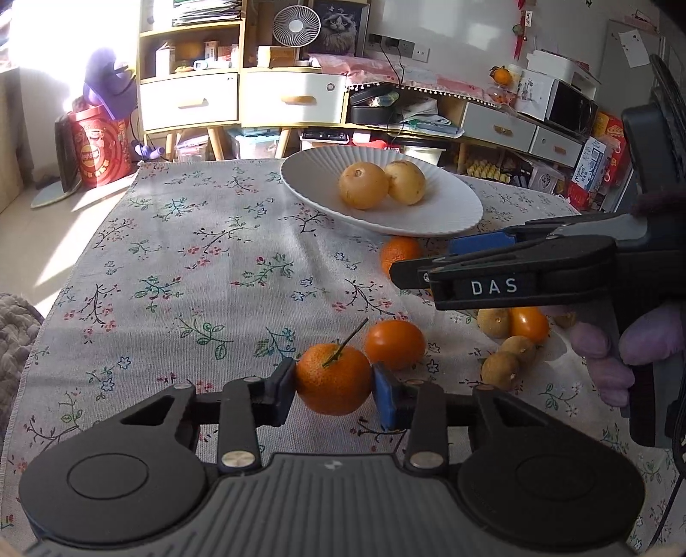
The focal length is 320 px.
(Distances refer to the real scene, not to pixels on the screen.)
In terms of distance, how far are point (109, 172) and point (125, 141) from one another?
14.1 centimetres

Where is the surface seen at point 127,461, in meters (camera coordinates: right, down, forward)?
(-0.044, 0.036, 0.051)

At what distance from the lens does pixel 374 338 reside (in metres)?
0.17

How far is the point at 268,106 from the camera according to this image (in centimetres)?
95.7

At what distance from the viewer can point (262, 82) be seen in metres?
0.88

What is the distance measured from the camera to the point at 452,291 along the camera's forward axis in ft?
0.44

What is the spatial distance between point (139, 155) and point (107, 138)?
176mm

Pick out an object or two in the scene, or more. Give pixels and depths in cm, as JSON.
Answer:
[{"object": "desk", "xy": [193, 266], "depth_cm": 22.5}, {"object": "round fruit", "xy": [395, 344], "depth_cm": 17.1}, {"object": "stemmed mandarin", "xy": [333, 379], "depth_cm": 12.5}]

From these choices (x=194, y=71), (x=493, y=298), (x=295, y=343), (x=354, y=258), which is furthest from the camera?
(x=194, y=71)

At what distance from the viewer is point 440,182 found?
0.34 metres

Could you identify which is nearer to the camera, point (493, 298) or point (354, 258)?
point (493, 298)

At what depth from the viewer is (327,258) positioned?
0.25 m

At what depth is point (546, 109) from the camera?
1.09m

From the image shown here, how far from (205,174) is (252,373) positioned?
0.28 m

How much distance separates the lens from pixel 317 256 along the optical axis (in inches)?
9.86

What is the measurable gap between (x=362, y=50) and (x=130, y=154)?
105.6 cm

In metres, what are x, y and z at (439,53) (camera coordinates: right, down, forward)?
(0.493, -1.117, 1.113)
